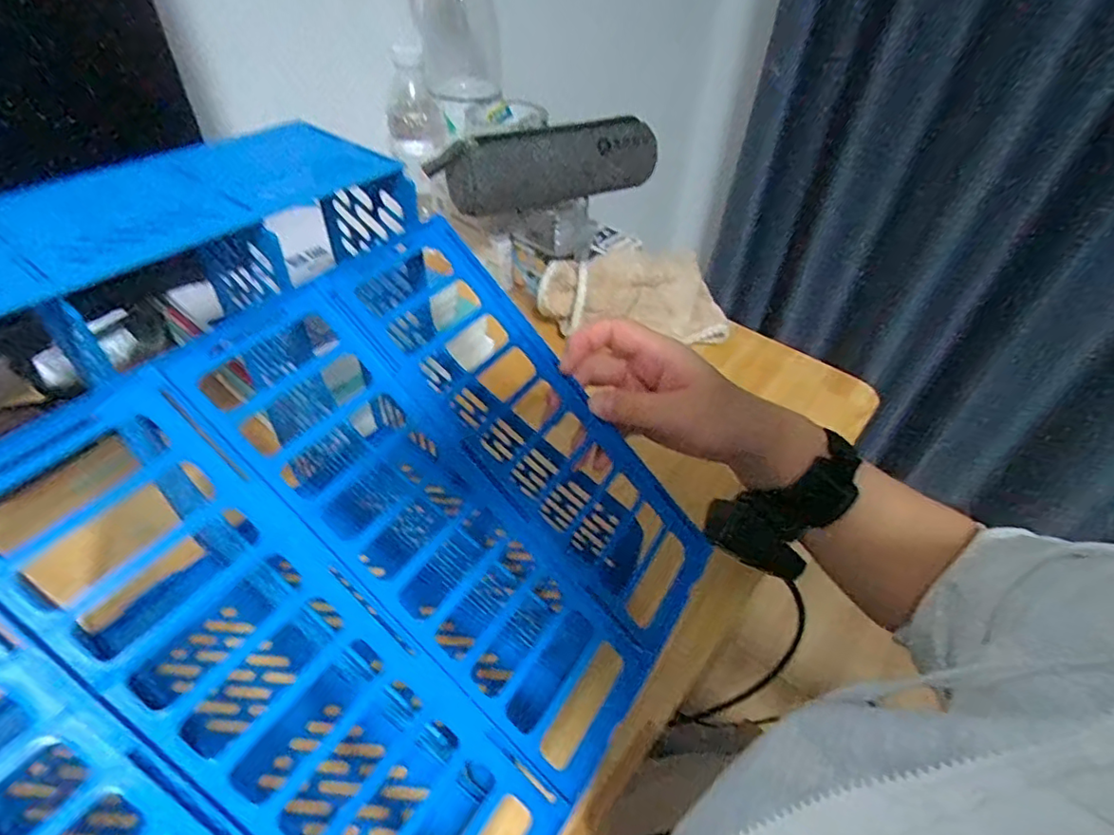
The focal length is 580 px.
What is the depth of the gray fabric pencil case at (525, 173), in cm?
55.3
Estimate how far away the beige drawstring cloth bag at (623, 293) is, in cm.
59.8
